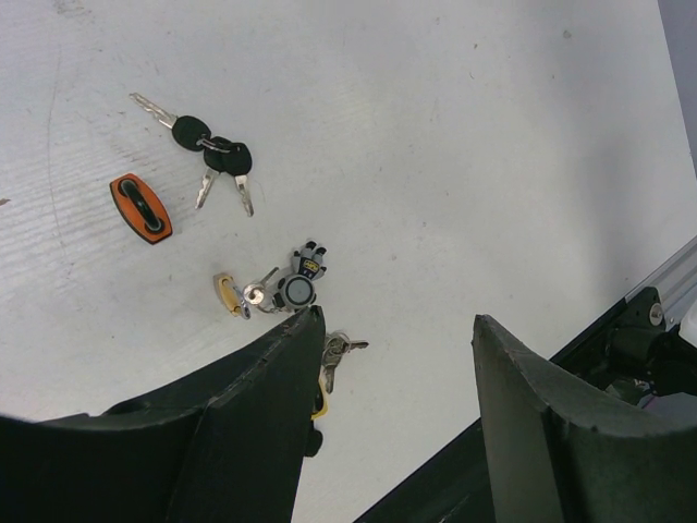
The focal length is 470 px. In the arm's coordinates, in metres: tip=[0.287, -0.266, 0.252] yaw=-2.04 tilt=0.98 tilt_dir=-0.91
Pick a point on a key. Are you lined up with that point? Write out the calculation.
Key: at (188, 128)
Going straight down, the gripper lands at: (238, 279)
Gap right in the picture: about -0.034 m
Gap up in the picture: about 0.107 m
Picture right, in the arm's axes = (cos(yaw), sin(yaw)) = (cos(-2.04), sin(-2.04)) = (-0.452, -0.892)
Picture up, in the arm's axes = (-sin(yaw), cos(yaw)) = (0.892, -0.452)
Move = gap right * picture right + gap up * picture up = -0.034 * (-0.452, -0.892) + 0.107 * (0.892, -0.452) = (0.111, -0.018) m
New position = tip + move = (0.287, -0.266) + (0.111, -0.018) = (0.398, -0.284) m
Distance to move = sqrt(0.111^2 + (-0.018)^2) = 0.112 m
Lined up (within 0.02 m)? 0.112 >= 0.02, so no
